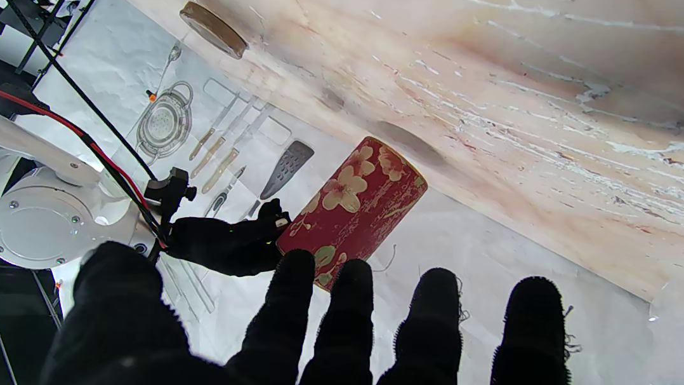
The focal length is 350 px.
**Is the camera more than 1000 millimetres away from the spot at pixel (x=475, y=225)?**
no

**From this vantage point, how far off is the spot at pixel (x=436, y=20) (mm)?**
175 millimetres

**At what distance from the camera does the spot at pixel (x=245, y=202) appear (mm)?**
824 millimetres

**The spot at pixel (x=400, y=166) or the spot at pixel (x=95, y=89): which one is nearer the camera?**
the spot at pixel (x=400, y=166)

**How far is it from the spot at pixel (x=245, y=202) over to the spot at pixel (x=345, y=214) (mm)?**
515 millimetres

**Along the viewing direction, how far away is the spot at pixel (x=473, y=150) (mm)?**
318 millimetres

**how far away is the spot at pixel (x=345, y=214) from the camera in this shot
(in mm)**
366 millimetres

